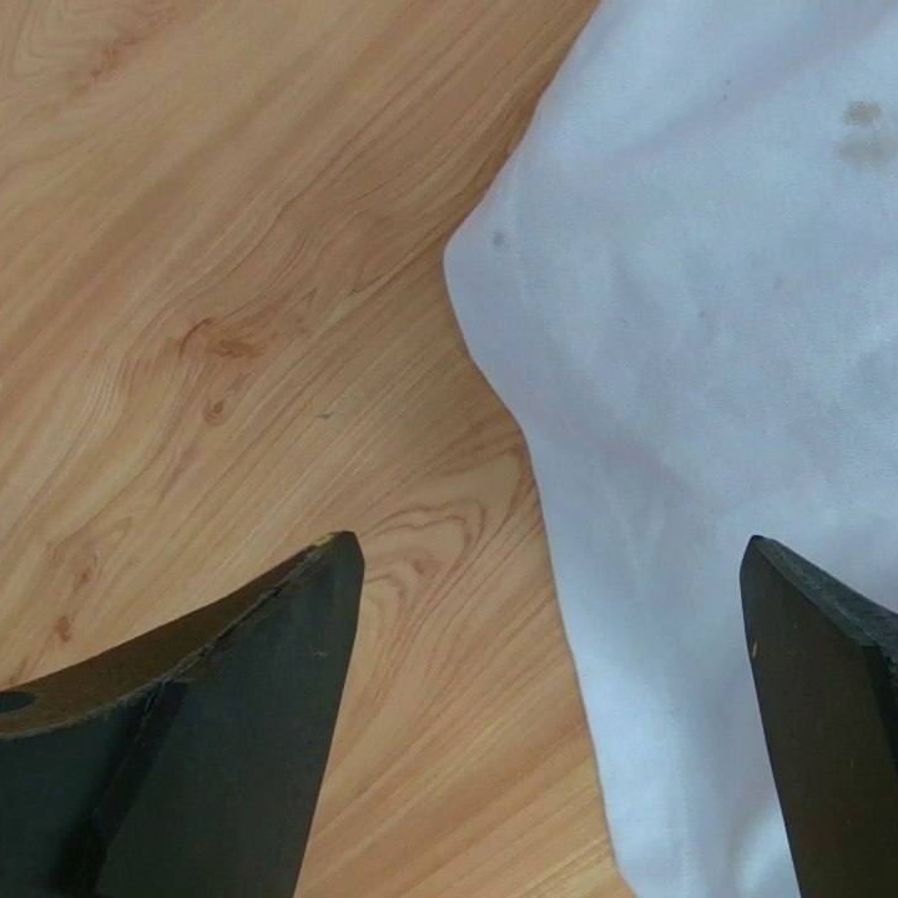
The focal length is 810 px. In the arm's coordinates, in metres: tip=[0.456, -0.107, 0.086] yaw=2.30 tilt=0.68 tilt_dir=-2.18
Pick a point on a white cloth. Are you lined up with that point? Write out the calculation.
White cloth: at (896, 257)
Where the gripper would land if lowered vertically: (601, 474)
Gap right in the picture ≈ 0.060 m
Gap up in the picture ≈ 0.055 m
Picture right, in the arm's axes = (cos(yaw), sin(yaw)) = (cos(2.30), sin(2.30)) = (-0.666, 0.746)
Picture up, in the arm's axes = (-sin(yaw), cos(yaw)) = (-0.746, -0.666)
Move = gap right × picture right + gap up × picture up = 0.060 × (-0.666, 0.746) + 0.055 × (-0.746, -0.666) = (-0.081, 0.008) m
Target = tip + move = (0.456, -0.107) + (-0.081, 0.008) = (0.375, -0.099) m
Distance to move = √((-0.081)² + 0.008²) = 0.081 m
Lined up (within 0.02 m)? 0.081 ≥ 0.02, so no
